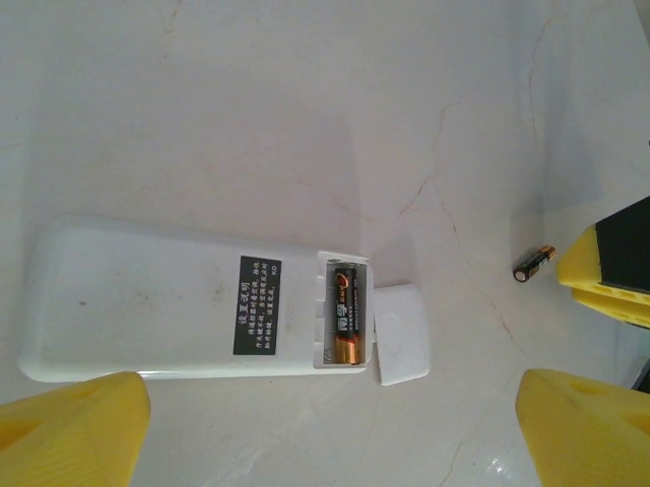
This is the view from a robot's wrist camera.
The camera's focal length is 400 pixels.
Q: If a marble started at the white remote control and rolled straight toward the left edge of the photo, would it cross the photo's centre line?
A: no
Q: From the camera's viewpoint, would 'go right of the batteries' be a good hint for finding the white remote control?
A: no
